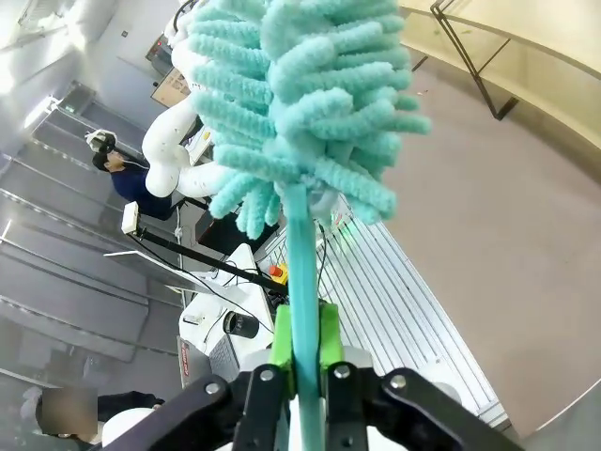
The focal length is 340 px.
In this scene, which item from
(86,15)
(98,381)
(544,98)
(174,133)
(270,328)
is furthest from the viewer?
(86,15)

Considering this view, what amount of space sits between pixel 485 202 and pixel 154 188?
986 mm

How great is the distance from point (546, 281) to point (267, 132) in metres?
0.66

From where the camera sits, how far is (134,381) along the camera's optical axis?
3076 millimetres

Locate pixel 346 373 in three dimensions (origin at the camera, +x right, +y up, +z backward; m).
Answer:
(0.014, -0.044, -0.100)

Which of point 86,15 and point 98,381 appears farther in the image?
point 86,15

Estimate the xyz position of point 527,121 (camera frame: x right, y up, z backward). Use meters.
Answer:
(0.545, 0.267, -0.661)

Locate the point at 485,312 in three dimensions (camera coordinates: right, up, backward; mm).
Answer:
(371, -161, -604)

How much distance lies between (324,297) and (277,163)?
1.06 meters

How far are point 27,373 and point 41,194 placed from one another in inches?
84.42

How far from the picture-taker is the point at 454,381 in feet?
2.30

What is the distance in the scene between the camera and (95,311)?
315.5 cm

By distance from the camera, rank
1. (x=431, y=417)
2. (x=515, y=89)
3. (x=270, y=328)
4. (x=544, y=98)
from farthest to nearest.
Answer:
(x=270, y=328) > (x=515, y=89) > (x=544, y=98) > (x=431, y=417)

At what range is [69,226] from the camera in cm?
342.7

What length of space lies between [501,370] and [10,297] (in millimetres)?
3726

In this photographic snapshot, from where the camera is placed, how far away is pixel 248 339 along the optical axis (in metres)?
1.16

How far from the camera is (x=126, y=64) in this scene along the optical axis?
17.001ft

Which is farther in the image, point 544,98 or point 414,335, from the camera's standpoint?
point 414,335

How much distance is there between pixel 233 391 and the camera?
96 mm

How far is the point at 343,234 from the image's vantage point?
1.18 m

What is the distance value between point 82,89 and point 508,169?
668.8 cm

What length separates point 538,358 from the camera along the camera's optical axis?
1.601 feet

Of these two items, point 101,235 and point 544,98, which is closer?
point 544,98
